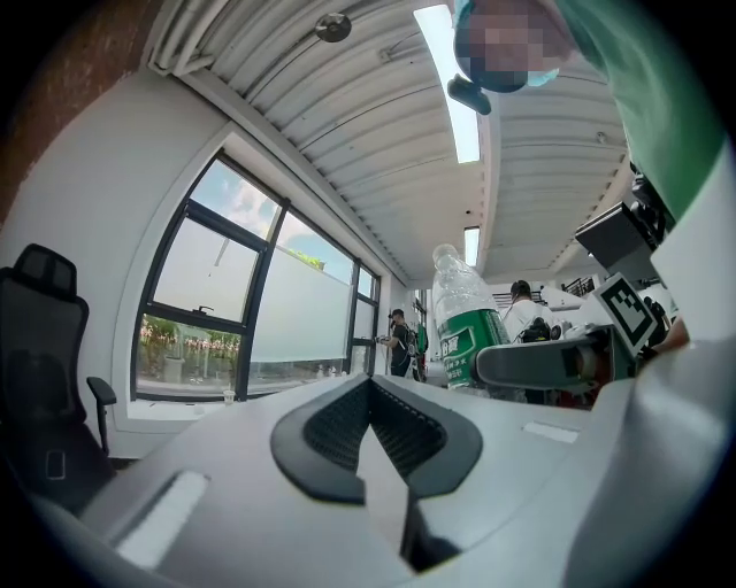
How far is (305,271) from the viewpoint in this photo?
2139 mm

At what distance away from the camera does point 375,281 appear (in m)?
3.85

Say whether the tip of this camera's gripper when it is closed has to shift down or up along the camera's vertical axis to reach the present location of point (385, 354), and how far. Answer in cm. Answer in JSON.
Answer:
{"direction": "down", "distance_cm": 122.3}

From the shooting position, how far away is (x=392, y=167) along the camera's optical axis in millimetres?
1640

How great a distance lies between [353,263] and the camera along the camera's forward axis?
3133 millimetres

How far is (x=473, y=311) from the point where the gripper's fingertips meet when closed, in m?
0.10

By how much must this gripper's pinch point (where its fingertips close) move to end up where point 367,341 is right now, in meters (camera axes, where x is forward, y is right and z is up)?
(3.190, 0.041, -0.932)

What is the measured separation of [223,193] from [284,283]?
1112 mm

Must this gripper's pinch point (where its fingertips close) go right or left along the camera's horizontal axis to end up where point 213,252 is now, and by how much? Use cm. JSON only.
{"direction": "left", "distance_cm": 128.9}

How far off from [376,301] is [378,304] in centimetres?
10.3

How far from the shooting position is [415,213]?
7.532 ft

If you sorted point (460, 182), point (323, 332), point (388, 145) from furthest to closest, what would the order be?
point (323, 332)
point (460, 182)
point (388, 145)

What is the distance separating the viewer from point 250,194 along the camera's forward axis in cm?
146.4

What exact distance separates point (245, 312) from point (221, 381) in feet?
2.18

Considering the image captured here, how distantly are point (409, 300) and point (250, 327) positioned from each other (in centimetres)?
436.3

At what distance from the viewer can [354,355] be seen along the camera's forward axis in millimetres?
2994

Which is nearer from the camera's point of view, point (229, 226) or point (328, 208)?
point (229, 226)

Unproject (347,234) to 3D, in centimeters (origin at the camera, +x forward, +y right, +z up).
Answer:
(249.7, -25.2, 83.7)

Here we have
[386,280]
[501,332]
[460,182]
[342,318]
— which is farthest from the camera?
[386,280]

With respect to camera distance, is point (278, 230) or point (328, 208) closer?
point (278, 230)

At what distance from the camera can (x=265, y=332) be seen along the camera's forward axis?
62.88 inches

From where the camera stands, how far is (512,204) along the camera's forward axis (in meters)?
1.76

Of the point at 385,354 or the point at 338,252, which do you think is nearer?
the point at 338,252

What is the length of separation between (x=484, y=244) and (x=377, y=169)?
1989 millimetres

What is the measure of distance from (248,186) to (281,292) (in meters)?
1.19

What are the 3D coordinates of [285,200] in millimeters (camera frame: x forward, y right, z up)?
(1803, -927, 1068)

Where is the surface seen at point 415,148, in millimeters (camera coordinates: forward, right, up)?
(1388, 499, 1403)
